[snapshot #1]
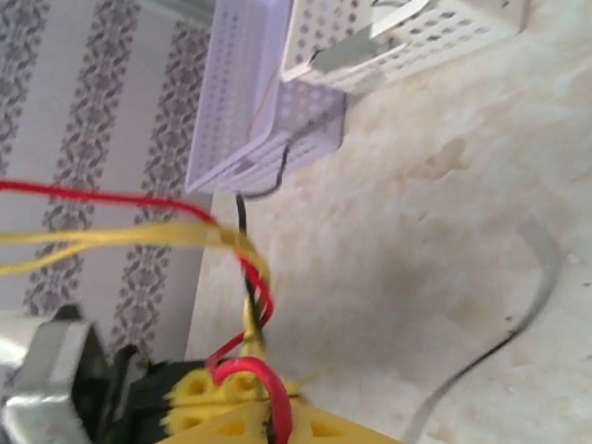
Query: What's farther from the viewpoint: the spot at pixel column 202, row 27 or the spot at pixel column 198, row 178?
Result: The spot at pixel column 202, row 27
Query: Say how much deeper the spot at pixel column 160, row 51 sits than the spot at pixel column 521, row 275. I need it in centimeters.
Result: Around 59.4 centimetres
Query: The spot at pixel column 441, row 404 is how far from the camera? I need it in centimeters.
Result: Around 34.0 centimetres
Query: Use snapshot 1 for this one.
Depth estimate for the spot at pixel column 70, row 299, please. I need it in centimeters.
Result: Around 78.0 centimetres
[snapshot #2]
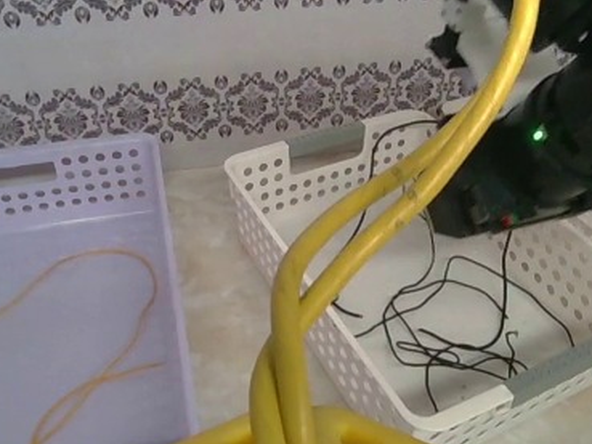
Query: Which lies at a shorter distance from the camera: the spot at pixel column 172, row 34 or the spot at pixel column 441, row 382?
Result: The spot at pixel column 441, row 382
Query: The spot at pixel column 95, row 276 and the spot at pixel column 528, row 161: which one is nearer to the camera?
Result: The spot at pixel column 528, row 161
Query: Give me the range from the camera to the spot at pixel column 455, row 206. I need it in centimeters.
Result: Around 35.9 centimetres
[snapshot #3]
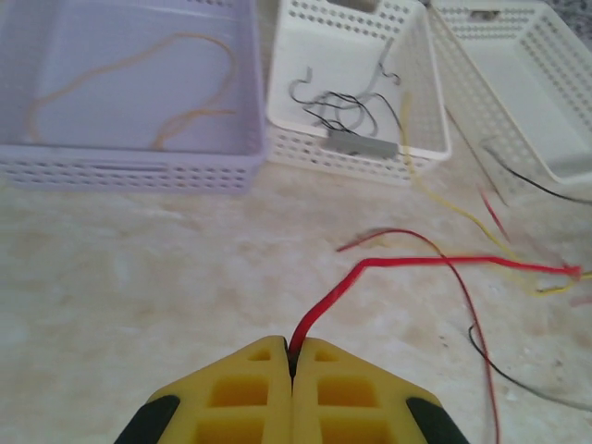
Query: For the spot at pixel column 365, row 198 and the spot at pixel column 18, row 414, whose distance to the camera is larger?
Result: The spot at pixel column 365, row 198
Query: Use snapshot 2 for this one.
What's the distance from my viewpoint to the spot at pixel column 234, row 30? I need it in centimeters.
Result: Around 59.1 centimetres
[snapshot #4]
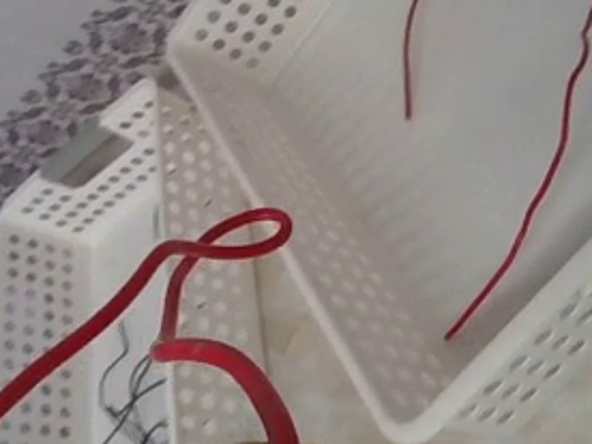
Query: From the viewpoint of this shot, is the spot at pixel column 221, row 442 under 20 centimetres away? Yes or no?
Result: No
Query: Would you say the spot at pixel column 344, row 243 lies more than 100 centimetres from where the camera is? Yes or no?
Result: No
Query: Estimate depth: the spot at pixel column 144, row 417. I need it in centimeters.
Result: Around 59.0 centimetres
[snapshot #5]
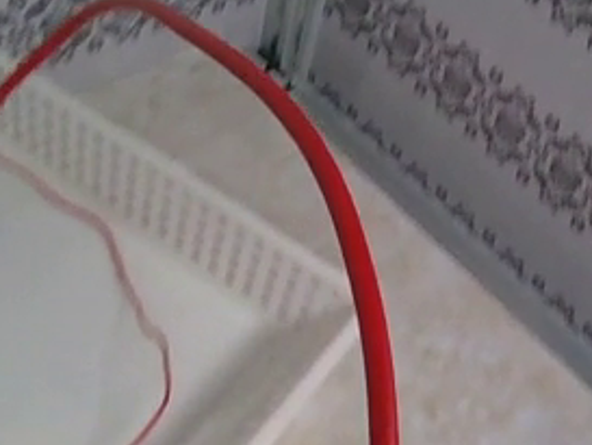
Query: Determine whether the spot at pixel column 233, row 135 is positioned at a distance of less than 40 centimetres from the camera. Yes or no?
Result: No
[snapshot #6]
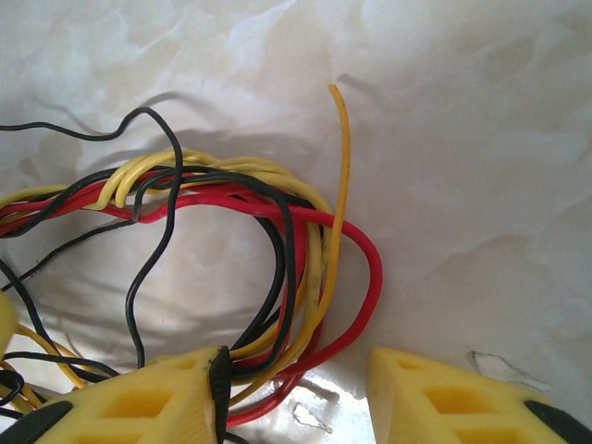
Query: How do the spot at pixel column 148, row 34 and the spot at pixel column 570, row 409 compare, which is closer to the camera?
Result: The spot at pixel column 570, row 409
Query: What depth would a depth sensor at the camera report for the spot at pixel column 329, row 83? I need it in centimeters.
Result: Around 9.1 centimetres
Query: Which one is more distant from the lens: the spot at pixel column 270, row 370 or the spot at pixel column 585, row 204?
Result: The spot at pixel column 270, row 370
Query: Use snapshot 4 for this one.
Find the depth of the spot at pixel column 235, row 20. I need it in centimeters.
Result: Around 55.5 centimetres
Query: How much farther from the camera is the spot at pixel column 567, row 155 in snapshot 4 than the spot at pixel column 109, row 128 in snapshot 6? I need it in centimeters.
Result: 28.3 centimetres
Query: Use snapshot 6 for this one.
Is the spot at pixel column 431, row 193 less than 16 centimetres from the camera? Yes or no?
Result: Yes
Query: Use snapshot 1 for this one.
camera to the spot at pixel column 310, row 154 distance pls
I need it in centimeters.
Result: Around 54.8 centimetres
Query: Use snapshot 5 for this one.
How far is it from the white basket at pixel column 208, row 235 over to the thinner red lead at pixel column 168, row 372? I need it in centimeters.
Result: Around 9.4 centimetres
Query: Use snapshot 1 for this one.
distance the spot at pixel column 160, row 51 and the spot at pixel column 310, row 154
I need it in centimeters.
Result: Around 49.1 centimetres
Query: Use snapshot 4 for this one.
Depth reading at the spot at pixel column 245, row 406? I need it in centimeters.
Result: Around 48.7 centimetres
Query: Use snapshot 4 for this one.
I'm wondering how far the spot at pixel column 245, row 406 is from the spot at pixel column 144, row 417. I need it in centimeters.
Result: Around 13.1 centimetres
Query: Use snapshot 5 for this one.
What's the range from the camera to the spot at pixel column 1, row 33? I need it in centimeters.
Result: Around 62.9 centimetres
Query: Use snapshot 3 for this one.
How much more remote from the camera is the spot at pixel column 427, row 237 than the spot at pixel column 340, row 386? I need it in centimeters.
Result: Around 37.0 centimetres
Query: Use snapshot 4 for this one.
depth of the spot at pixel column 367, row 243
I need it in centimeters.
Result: Around 47.7 centimetres
